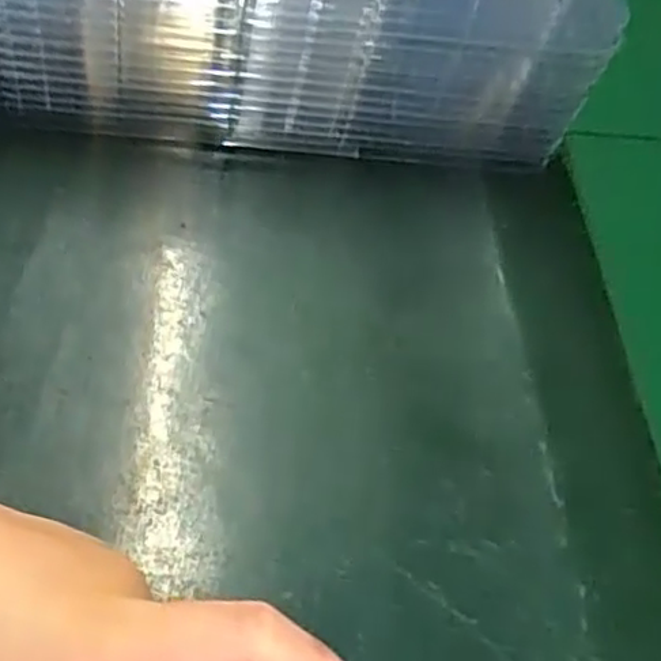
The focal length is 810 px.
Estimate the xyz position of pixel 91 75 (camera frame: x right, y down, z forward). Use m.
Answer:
(-0.102, -0.110, 0.327)

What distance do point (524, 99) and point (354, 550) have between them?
19.5 cm

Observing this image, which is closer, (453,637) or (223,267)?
(453,637)

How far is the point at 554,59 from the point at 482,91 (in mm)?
29

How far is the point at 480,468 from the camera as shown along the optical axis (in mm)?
306

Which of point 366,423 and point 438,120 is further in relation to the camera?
point 438,120

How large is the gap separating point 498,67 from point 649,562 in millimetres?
187

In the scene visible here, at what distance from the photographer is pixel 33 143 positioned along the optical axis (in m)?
0.351

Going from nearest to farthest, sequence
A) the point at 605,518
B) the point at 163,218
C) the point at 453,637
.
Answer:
the point at 453,637
the point at 605,518
the point at 163,218

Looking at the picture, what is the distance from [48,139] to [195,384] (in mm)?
144

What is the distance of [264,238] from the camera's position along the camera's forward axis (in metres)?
0.343

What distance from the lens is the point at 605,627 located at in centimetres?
28.2

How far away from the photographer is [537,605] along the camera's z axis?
28.3 centimetres

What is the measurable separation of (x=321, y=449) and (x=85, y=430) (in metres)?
0.085

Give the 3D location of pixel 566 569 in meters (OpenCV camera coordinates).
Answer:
(0.075, 0.077, 0.291)

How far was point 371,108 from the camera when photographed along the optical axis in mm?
346

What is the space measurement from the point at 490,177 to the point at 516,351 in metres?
0.089

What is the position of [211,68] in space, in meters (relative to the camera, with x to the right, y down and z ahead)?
(-0.049, -0.109, 0.323)

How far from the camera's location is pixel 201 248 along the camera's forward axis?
1.087 feet

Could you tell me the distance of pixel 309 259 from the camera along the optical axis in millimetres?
341

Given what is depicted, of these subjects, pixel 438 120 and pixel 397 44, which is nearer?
pixel 397 44

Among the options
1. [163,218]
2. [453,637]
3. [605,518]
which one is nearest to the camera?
[453,637]

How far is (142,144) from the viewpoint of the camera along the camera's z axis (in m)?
0.358
